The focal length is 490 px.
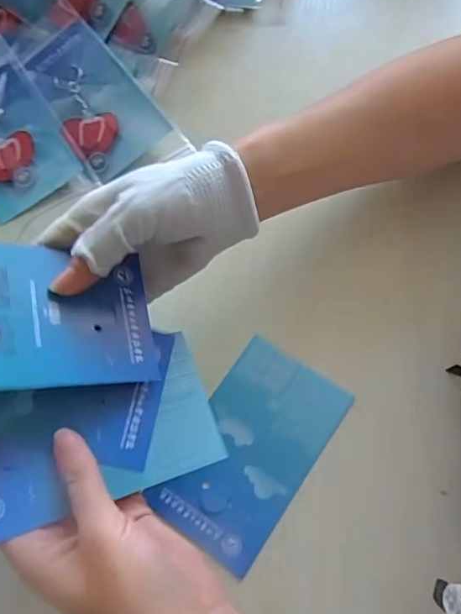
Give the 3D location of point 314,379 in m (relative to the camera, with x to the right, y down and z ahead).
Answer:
(0.055, 0.049, 0.330)

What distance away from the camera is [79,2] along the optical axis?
0.440 meters

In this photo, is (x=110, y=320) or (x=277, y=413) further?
(x=277, y=413)

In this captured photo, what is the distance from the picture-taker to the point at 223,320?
34.2 centimetres

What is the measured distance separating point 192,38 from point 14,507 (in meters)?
0.391

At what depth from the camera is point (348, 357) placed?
0.347 metres

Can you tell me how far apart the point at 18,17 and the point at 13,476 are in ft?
1.355

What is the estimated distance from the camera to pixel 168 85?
0.433 metres

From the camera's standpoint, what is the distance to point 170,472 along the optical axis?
0.856 ft

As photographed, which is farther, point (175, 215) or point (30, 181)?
point (30, 181)

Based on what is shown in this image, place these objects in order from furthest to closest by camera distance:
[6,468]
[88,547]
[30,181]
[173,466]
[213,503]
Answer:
1. [30,181]
2. [213,503]
3. [173,466]
4. [6,468]
5. [88,547]

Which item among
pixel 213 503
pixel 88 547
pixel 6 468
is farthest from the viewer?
pixel 213 503

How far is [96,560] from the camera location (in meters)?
0.203

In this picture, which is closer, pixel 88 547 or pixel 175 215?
pixel 88 547

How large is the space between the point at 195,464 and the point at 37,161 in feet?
0.919

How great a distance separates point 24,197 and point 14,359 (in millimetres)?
205

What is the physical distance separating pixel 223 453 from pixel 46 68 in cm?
36.1

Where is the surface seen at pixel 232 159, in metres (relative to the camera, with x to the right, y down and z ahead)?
(0.000, -0.078, 0.269)

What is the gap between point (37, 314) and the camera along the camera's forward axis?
24.9cm

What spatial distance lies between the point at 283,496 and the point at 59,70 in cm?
38.4

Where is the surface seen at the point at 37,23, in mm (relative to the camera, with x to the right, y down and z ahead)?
(-173, -250, 448)

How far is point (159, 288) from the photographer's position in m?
0.307

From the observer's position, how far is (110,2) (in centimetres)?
43.5
